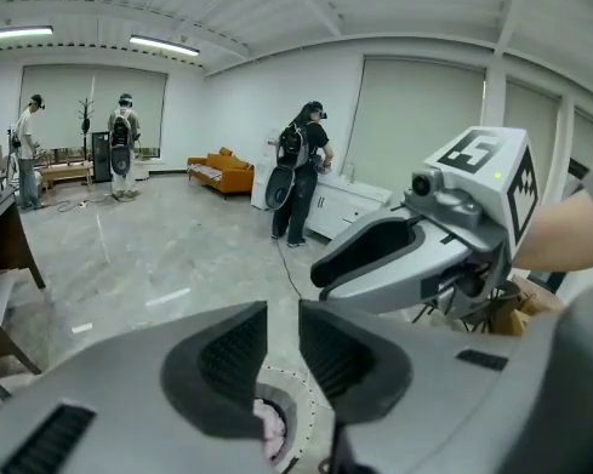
I need the actual distance from the spot at pixel (221, 97) to the spot at pixel (336, 62), not the on-screen one. I get 2.94 m.
Please tell me the depth of the spot at pixel (209, 119) as seen from the camera. The camera is 3.84 m from the spot at pixel (209, 119).
Work out how far the spot at pixel (221, 97) is from the camera's viewpoint. It's 3.39 m away.
